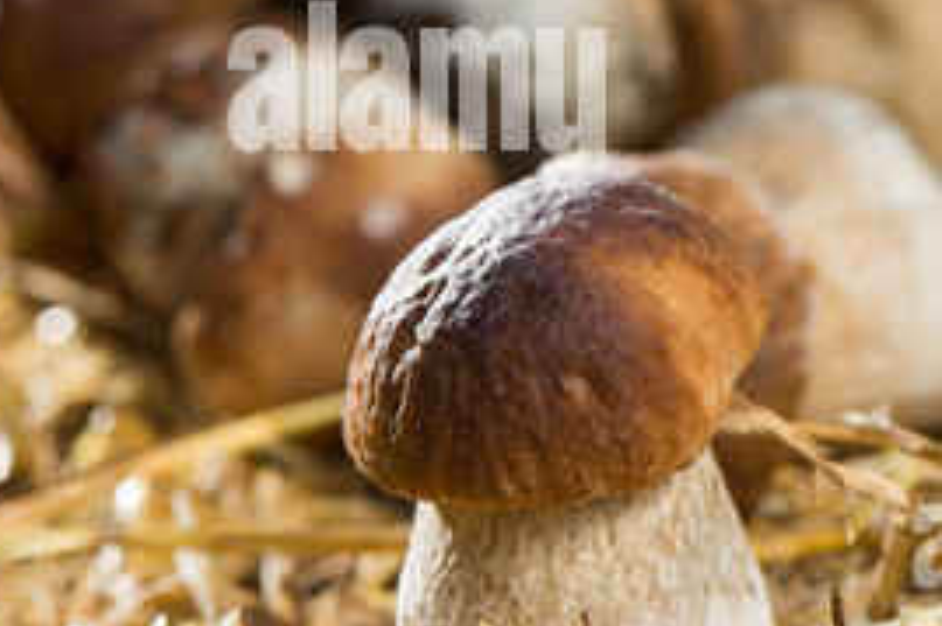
Check whether the mushroom in basket located at column 267, row 211 measures more than 0.1 m from side to side. nope
If I'm looking through this camera, how far away is the white mushroom stem located at column 593, row 603? Answer in meters. A rough figure will do. In this image, the depth of the white mushroom stem located at column 593, row 603 is roughly 0.42 m.
Grasp planning: width of the brown mushroom cap located at column 551, row 347? Answer in meters. A rough figure will do. The real-world width of the brown mushroom cap located at column 551, row 347 is close to 0.07 m.
quick check: the mushroom in basket located at column 267, row 211 or the mushroom located at column 569, row 452 closer to cam? Between the mushroom in basket located at column 267, row 211 and the mushroom located at column 569, row 452, the one closer to the camera is the mushroom.
